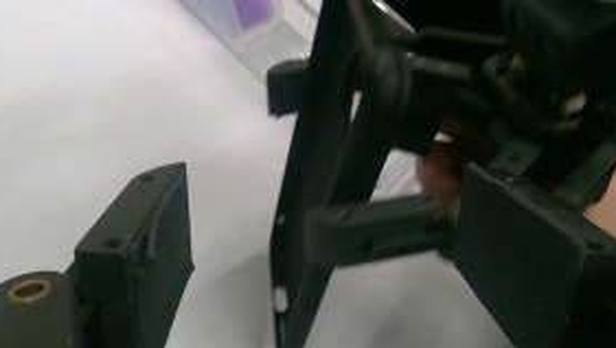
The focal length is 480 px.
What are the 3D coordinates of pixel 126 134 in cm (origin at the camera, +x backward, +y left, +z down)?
(-27.7, 10.8, -2.3)

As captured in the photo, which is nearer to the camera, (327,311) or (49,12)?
(327,311)

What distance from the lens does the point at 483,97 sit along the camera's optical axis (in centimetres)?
19.3

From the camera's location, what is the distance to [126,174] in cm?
26.0

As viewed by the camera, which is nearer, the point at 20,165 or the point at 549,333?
the point at 549,333

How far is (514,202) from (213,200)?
215 millimetres

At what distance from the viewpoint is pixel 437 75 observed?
20.4cm

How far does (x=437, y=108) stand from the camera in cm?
21.1

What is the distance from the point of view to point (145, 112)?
295 mm

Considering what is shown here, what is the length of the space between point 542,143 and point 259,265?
16.2 cm

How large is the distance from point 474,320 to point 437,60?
20.0 centimetres

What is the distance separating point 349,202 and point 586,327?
9.0 centimetres

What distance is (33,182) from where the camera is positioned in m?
0.23

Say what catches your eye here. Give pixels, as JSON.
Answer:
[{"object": "case", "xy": [310, 182]}]

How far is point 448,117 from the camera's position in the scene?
0.21 m

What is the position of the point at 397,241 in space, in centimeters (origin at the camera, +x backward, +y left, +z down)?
(-14.9, -2.8, 2.1)

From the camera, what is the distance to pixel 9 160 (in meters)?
0.23

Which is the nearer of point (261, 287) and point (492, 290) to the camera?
point (492, 290)
